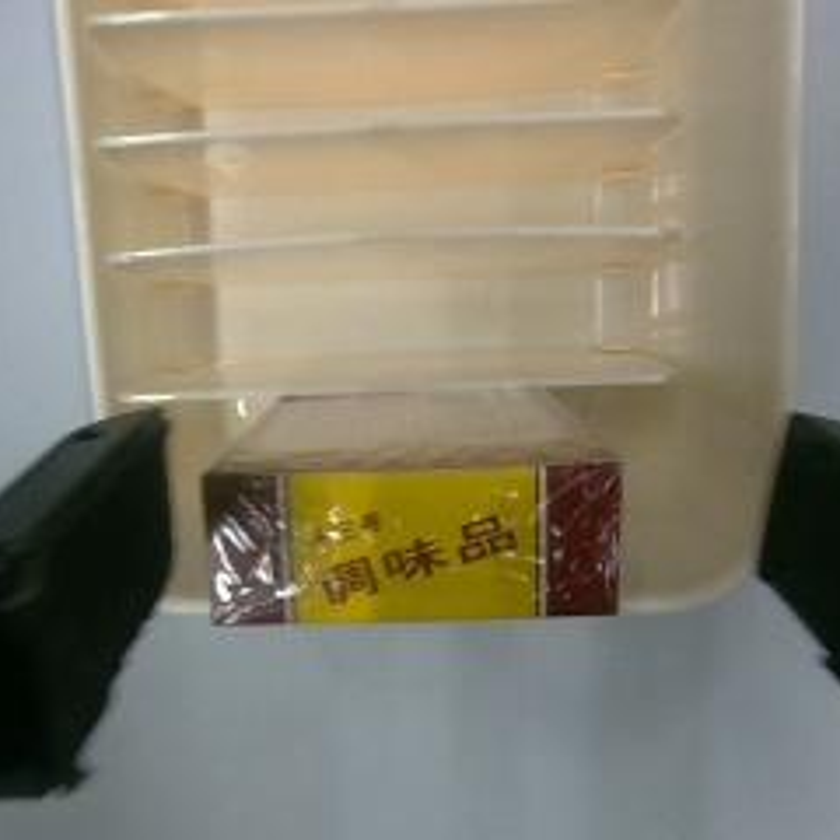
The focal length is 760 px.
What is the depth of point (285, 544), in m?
0.107
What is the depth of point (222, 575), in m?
0.099
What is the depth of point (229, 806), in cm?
25.1
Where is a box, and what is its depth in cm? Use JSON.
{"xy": [404, 505], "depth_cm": 10.6}
